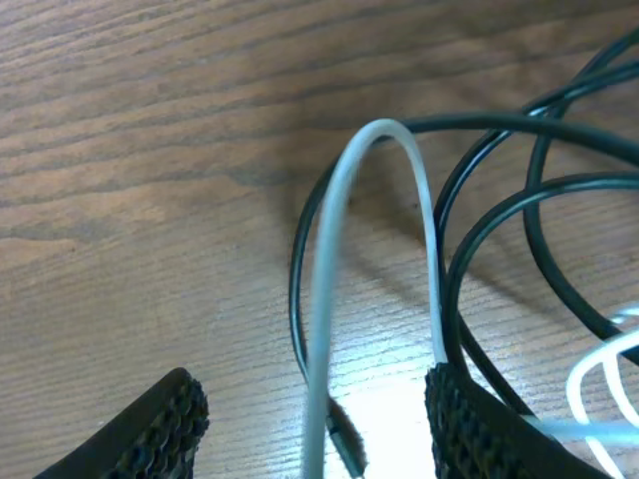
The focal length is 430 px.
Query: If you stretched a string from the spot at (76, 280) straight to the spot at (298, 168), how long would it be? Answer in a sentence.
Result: The distance of the spot at (76, 280) from the spot at (298, 168) is about 4.6 inches.
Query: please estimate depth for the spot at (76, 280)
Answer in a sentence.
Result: From where the picture was taken, the spot at (76, 280) is about 7.9 inches away.
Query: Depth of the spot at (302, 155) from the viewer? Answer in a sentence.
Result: Relative to the camera, the spot at (302, 155) sits at a depth of 7.4 inches.
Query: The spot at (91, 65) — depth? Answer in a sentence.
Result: The photo places the spot at (91, 65) at a depth of 7.8 inches.
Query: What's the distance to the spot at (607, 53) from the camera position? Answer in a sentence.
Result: The distance between the lens and the spot at (607, 53) is 6.9 inches.
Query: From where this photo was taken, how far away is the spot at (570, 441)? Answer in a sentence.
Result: The distance between the lens and the spot at (570, 441) is 7.1 inches.
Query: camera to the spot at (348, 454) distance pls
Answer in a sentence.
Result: Relative to the camera, the spot at (348, 454) sits at a depth of 7.4 inches.
